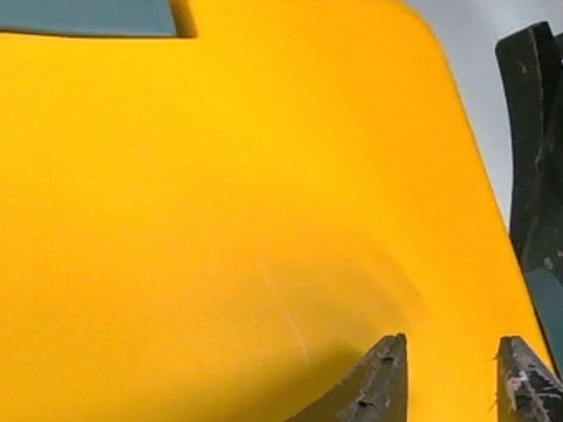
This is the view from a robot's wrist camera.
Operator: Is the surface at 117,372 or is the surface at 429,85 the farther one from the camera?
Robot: The surface at 429,85
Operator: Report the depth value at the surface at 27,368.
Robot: Roughly 0.122 m
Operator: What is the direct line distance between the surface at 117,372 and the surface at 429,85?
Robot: Roughly 0.103 m
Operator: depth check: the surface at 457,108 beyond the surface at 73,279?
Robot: Yes
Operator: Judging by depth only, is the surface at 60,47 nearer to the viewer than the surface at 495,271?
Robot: Yes
